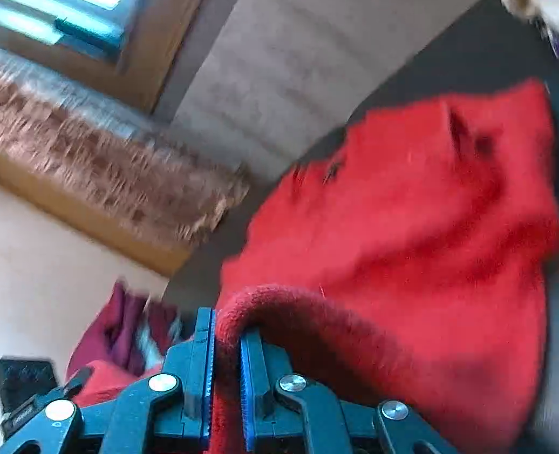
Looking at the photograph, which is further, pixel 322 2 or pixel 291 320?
pixel 322 2

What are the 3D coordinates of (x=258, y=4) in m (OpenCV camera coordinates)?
(-0.021, -0.415, 0.516)

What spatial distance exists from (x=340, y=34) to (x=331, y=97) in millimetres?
151

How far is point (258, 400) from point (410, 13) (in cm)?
60.6

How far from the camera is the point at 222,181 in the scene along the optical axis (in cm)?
81.1

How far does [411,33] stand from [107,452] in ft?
2.127

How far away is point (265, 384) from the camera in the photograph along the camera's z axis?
7.8 centimetres

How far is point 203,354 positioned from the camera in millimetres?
89

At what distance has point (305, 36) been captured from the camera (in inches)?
21.95

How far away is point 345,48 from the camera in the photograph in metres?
0.559

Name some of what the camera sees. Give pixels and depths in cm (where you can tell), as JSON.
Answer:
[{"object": "dark red garment", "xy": [127, 332]}, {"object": "black box", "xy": [25, 378], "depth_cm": 19.2}]

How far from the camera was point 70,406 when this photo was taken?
0.056 metres

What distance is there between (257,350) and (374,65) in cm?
62.3

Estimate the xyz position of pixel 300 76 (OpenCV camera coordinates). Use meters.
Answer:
(0.052, -0.308, 0.636)

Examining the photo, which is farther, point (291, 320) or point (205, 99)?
point (205, 99)

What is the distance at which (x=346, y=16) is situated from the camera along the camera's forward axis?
1.637 ft

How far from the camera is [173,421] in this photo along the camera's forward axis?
65mm
